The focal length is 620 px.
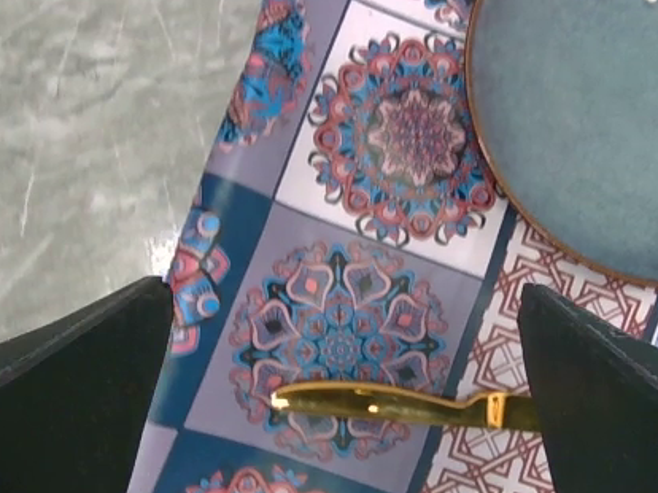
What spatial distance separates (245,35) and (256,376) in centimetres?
17.3

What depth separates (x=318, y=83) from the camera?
317 millimetres

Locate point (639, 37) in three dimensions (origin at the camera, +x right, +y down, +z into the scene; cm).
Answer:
(16.9, -11.4, 32.3)

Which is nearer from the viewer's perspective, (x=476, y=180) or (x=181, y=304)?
(x=181, y=304)

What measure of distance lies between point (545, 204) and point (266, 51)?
0.518 ft

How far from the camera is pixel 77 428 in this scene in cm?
10.6

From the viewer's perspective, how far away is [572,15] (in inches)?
12.50

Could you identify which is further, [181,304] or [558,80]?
[558,80]

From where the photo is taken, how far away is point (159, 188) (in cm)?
31.7

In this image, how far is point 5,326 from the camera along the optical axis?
31.1cm

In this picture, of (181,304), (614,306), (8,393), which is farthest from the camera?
(614,306)

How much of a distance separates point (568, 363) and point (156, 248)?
240 mm

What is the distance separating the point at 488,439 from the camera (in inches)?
12.32

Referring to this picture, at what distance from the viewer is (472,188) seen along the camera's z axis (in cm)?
31.9

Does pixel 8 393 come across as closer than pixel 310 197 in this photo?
Yes

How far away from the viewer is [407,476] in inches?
12.24

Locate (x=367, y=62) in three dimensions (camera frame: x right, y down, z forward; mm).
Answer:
(20, -96, 321)

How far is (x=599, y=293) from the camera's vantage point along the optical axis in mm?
318

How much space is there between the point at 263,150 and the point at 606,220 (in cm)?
17.6

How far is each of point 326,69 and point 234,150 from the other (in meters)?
0.065

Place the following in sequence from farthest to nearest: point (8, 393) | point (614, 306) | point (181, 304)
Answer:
1. point (614, 306)
2. point (181, 304)
3. point (8, 393)

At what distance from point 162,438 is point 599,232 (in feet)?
0.770

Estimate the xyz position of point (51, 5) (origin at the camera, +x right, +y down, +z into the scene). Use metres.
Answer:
(-0.142, -0.123, 0.321)
